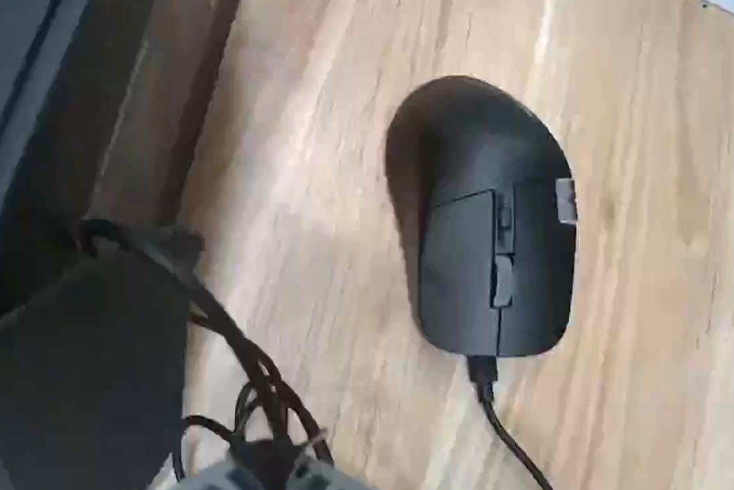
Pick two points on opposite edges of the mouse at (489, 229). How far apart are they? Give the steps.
True size ≈ 11.7 cm
Opposite edges: (459, 76), (514, 356)
Size in the image = √((514 − 459)² + (356 − 76)²) = 285 px
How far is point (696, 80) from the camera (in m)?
0.31
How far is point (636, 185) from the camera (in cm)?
29.0
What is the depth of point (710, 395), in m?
0.26
